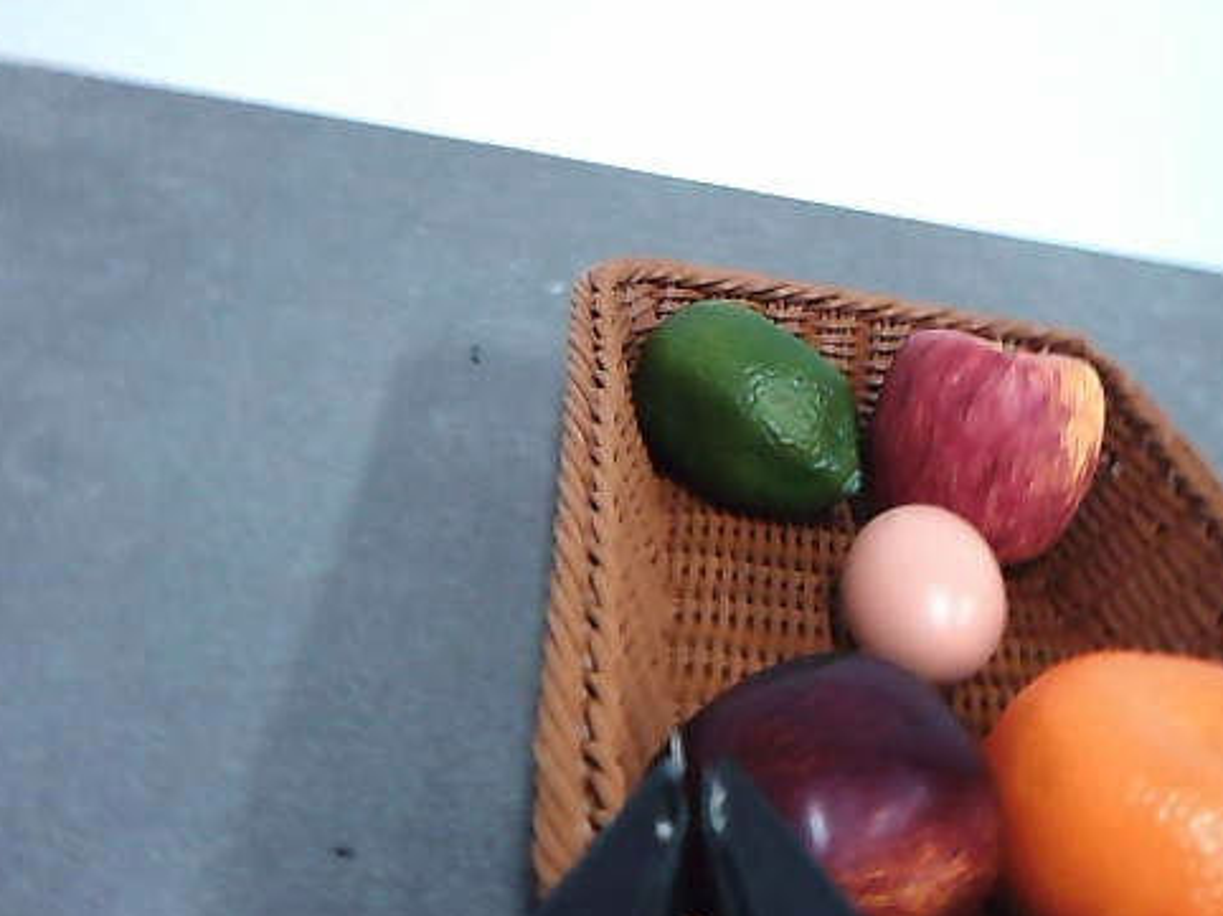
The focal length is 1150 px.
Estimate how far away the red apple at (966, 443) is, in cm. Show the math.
Actual size: about 6.9 cm
Endpoints: (871, 422), (1094, 472)
Apparent size = sqrt((1094 - 871)^2 + (472 - 422)^2) = 229 px
Distance = focal length * actual size / apparent size = 1150 * 6.9 / 229 = 34.7 cm
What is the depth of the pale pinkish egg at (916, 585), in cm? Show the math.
Actual size: about 4.6 cm
Endpoints: (847, 554), (1002, 624)
Apparent size = sqrt((1002 - 847)^2 + (624 - 554)^2) = 170 px
Distance = focal length * actual size / apparent size = 1150 * 4.6 / 170 = 31.1 cm
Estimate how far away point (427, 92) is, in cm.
67.0
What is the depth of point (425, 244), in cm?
54.0
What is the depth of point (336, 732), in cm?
27.9
